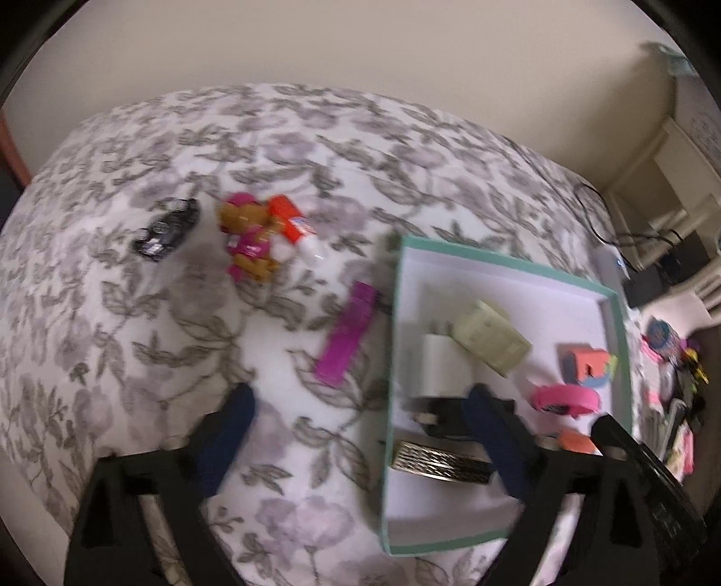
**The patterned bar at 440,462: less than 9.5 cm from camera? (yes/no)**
No.

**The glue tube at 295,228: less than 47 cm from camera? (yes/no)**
Yes.

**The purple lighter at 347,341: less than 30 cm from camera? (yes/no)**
Yes.

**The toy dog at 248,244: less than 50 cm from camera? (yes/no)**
Yes.

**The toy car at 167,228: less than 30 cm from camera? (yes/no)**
Yes.

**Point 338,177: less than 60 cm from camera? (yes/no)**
Yes.

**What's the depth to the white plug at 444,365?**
17.4 cm.

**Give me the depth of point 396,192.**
25.9 cm.

